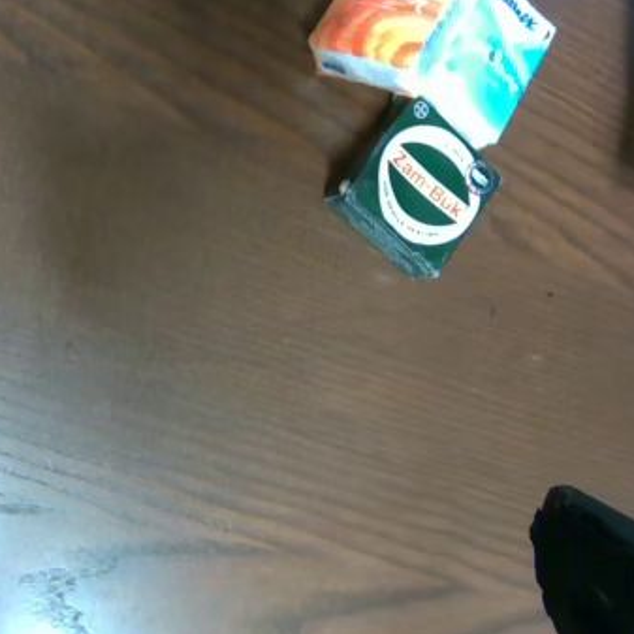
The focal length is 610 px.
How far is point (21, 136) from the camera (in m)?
0.26
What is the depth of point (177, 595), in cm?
28.1
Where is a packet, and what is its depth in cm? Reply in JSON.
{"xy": [416, 190], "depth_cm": 28.5}
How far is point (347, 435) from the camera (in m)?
0.30
